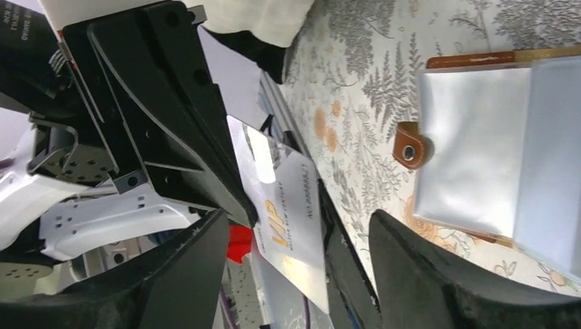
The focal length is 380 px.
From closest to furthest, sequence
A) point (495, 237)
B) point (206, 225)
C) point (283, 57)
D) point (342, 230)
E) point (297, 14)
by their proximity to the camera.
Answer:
1. point (206, 225)
2. point (495, 237)
3. point (297, 14)
4. point (342, 230)
5. point (283, 57)

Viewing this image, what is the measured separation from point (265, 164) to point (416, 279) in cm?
8.3

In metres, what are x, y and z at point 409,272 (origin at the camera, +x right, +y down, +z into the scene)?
(0.028, 0.025, 0.088)

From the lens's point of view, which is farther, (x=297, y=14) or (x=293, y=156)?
(x=297, y=14)

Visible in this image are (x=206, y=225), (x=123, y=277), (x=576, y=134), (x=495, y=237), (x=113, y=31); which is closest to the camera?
(x=123, y=277)

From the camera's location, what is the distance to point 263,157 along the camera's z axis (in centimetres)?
15.2

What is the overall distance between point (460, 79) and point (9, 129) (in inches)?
28.67

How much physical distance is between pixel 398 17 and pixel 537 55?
13.5cm

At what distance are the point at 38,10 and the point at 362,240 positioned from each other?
57.0cm

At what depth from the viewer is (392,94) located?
0.31m

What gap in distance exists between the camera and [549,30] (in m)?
0.18

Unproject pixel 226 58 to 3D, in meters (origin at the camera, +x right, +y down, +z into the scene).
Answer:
(-0.118, -0.196, 0.708)

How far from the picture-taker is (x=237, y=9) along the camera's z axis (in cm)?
41.1

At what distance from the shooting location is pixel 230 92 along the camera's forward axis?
75.6cm

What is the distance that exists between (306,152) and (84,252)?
30.3cm

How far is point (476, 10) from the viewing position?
220 millimetres

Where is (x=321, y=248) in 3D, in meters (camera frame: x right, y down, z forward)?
(0.012, 0.032, 0.147)

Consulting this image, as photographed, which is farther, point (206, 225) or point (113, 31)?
point (113, 31)

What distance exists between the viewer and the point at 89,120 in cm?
29.3

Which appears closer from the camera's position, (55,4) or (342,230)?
(55,4)

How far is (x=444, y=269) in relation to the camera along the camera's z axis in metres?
0.08

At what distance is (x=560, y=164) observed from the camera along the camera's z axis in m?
0.16

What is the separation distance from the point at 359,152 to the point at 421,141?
0.15 m
